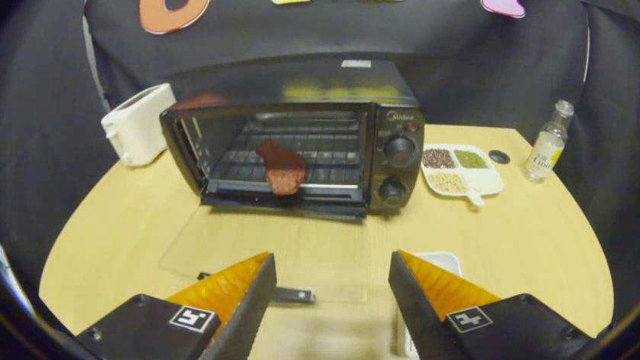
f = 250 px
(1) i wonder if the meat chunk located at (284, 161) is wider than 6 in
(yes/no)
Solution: No.
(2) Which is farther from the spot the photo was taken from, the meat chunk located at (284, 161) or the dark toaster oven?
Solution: meat chunk
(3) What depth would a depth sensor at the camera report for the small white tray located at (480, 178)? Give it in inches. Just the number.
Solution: 15.8
